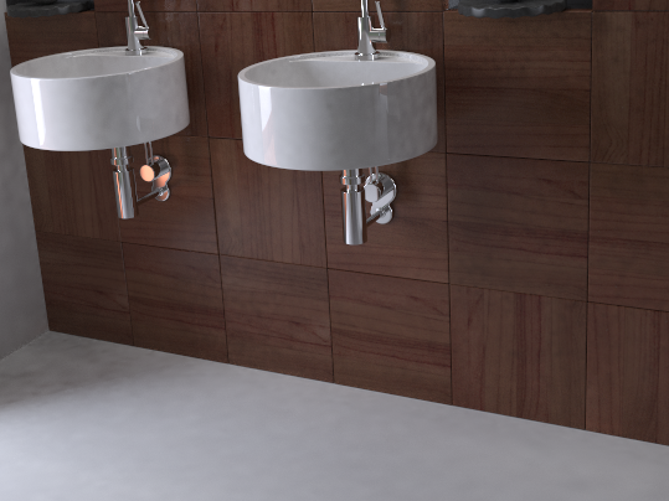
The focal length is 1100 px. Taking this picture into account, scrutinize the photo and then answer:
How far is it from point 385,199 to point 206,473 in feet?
2.46

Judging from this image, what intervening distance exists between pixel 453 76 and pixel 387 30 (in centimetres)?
18

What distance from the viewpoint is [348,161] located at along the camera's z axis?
217cm

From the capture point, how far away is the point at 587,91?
2317mm

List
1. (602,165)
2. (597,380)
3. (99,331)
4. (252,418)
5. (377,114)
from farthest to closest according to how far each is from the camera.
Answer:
1. (99,331)
2. (252,418)
3. (597,380)
4. (602,165)
5. (377,114)

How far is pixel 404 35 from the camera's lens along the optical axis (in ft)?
8.03

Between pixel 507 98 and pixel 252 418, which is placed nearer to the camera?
pixel 507 98

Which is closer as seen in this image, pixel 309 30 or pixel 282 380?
pixel 309 30

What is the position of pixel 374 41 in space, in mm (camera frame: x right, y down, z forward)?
(87, -461, 2422)

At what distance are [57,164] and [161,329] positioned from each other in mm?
546

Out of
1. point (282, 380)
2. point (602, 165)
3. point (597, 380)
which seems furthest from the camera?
point (282, 380)

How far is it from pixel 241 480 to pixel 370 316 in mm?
541

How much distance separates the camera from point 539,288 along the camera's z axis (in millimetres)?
2515

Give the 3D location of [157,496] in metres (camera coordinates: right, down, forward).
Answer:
(-0.39, 0.53, 2.39)

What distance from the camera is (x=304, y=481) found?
2.42 metres

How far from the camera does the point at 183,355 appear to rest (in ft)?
10.00

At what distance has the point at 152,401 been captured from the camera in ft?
9.20

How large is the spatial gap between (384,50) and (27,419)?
4.17 ft

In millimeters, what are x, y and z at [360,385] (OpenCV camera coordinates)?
(64, 339, 2817)

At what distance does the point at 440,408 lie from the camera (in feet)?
8.89

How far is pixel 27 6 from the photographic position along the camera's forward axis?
2.81 m

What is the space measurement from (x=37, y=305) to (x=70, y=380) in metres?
0.35

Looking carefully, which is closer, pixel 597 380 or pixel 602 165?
pixel 602 165
